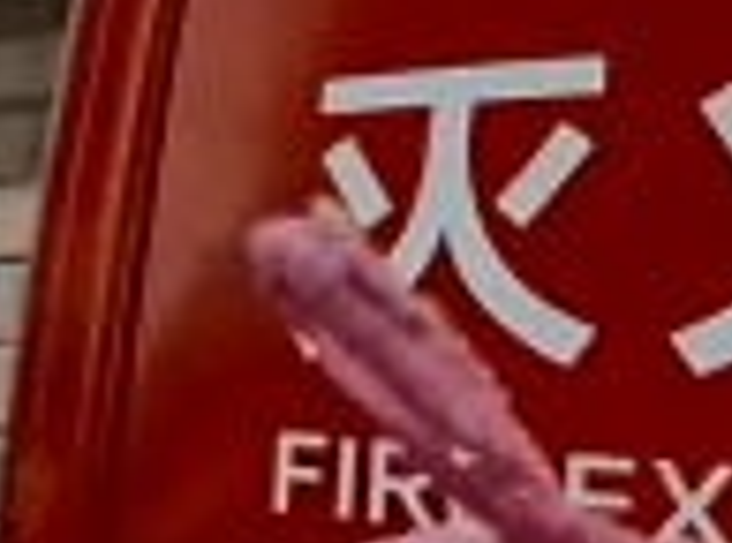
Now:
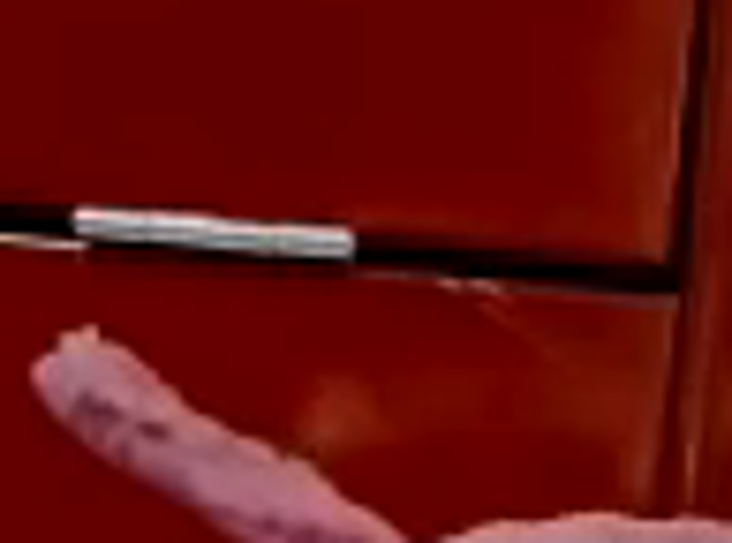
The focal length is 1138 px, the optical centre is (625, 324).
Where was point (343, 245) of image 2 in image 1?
out of view
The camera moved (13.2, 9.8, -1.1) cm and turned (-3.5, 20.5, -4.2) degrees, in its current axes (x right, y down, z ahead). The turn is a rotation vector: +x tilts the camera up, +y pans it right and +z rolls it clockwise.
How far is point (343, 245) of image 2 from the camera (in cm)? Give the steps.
Same point in image 1: out of view, so can't triangulate
Depth by eye ≈ 13.9 cm
